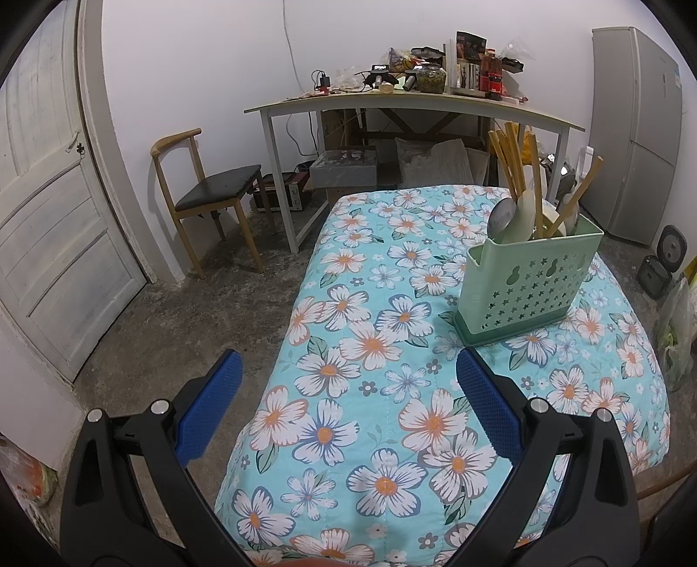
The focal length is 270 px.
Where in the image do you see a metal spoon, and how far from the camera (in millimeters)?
[501,216], 257 millimeters

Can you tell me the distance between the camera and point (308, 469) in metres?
0.196

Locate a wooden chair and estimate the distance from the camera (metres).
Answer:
(205, 192), 1.023 metres

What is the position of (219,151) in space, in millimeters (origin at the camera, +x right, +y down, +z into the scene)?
(-764, -735, 1313)

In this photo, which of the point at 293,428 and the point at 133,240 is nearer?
the point at 293,428

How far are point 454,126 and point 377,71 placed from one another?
742 mm

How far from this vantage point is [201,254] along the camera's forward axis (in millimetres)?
1336

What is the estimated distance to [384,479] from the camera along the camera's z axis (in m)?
0.187

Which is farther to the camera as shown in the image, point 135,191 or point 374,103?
point 135,191

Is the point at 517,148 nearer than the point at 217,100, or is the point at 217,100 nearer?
the point at 517,148

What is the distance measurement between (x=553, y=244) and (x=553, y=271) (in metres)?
0.041

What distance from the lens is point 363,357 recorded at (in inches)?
11.39

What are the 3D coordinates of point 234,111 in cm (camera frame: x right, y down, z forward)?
(-72.3, -103.3, 132.1)

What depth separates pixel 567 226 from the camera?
9.04 inches

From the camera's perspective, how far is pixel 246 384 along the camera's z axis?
31.23 inches

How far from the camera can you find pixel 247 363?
853 mm

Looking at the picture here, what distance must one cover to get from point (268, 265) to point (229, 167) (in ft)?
2.371

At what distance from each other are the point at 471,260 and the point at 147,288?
5.266ft

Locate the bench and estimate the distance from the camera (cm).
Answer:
[379, 358], 28.8 cm

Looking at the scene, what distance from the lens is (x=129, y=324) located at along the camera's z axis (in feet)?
3.277
